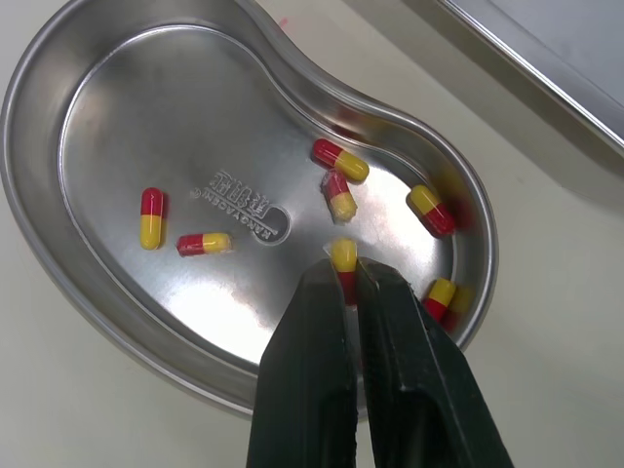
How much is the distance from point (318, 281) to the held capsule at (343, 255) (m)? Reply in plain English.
Estimated: 0.032 m.

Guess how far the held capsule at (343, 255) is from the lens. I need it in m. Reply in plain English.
0.113 m.

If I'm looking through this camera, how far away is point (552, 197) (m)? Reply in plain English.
Its depth is about 0.143 m.

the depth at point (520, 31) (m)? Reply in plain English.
Its depth is about 0.126 m.

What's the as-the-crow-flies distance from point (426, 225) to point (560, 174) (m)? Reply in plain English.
Somewhere around 0.054 m.

